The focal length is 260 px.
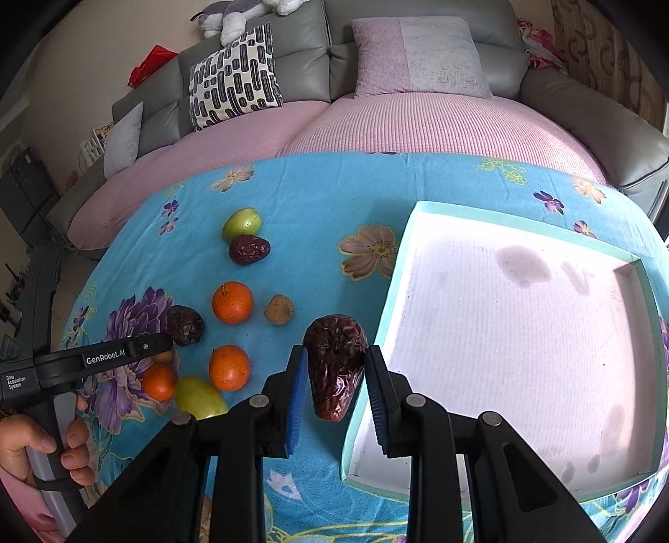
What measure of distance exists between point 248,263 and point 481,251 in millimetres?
234

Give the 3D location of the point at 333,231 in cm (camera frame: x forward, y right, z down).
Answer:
(26.7, 0.0, -6.0)

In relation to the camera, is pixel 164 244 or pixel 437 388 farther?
pixel 164 244

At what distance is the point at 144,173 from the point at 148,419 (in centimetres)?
87.0

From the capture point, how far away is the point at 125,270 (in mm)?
317

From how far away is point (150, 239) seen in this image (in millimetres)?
349

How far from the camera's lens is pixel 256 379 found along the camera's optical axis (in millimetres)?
186

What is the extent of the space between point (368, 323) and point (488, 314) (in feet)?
0.317

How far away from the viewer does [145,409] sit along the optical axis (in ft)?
0.595

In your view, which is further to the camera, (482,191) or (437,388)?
(482,191)

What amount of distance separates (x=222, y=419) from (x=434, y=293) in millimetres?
177

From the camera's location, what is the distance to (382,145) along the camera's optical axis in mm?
386

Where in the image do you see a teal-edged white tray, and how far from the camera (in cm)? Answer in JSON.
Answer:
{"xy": [389, 301], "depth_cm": 17.0}

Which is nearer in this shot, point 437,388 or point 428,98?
point 437,388

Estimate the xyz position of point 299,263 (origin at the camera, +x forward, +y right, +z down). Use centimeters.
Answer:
(24.9, -3.3, -2.3)

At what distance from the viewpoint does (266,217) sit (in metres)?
0.306

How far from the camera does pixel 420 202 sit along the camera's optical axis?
8.55 inches

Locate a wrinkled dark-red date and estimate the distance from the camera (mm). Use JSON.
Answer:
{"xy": [335, 366], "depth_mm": 121}

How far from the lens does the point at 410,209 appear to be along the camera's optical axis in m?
0.264
